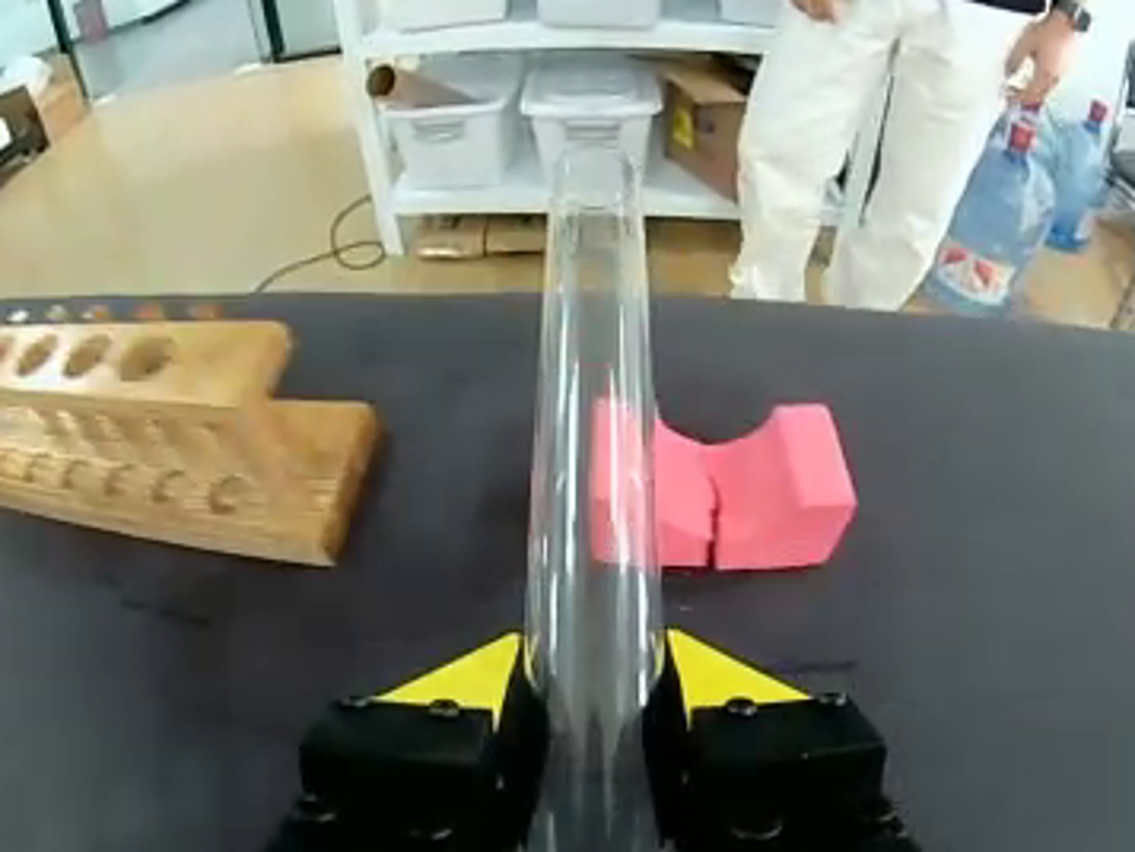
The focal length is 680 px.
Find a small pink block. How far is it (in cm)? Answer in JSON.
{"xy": [777, 481], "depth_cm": 20.7}
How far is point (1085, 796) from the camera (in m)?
0.15
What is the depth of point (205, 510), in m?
0.22
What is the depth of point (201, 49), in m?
3.04
